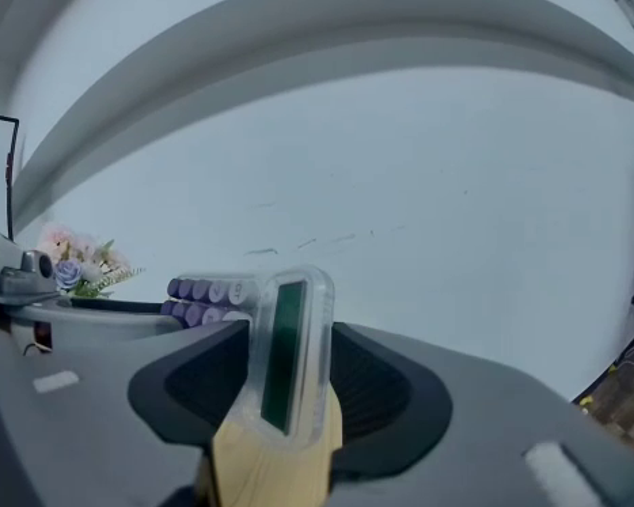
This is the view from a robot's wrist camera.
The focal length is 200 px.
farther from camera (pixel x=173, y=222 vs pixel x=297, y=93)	pixel x=173, y=222
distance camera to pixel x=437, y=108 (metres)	0.355
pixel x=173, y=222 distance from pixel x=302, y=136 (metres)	0.374
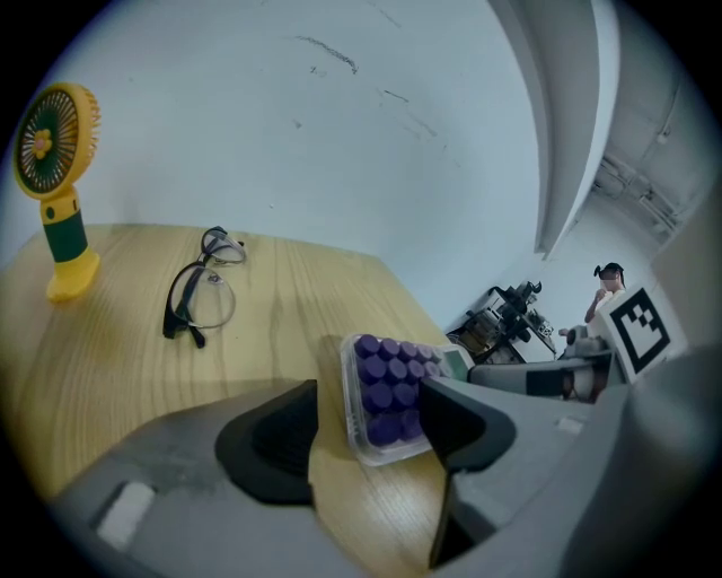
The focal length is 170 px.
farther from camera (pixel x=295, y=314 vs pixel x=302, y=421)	pixel x=295, y=314
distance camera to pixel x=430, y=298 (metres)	0.649
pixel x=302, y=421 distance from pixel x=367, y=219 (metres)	0.275
